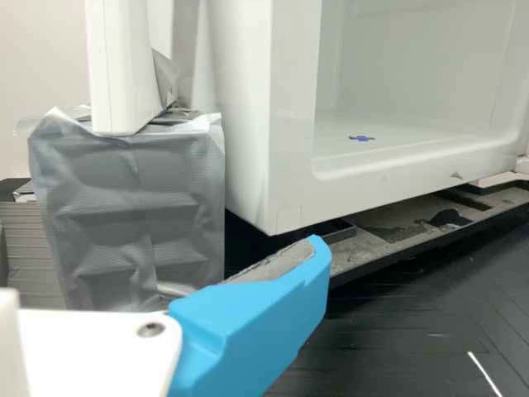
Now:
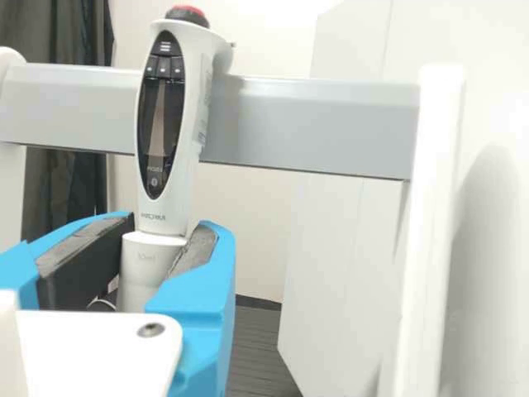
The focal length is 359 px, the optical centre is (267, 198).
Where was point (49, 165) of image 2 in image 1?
out of view
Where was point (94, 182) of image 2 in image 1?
out of view
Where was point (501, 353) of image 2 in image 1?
out of view
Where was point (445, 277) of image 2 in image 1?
out of view
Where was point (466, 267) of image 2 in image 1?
out of view
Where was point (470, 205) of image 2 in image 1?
out of view
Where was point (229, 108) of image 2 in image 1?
out of view
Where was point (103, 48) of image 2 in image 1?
out of view
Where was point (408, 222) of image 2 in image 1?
out of view
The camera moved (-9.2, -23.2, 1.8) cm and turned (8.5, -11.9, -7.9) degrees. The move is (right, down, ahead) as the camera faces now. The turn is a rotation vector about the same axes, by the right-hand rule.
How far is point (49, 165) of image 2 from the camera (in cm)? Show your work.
Same point in image 1: out of view, so can't triangulate
Depth ≈ 104.0 cm
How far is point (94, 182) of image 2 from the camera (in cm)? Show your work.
Same point in image 1: out of view, so can't triangulate
Depth ≈ 104.4 cm
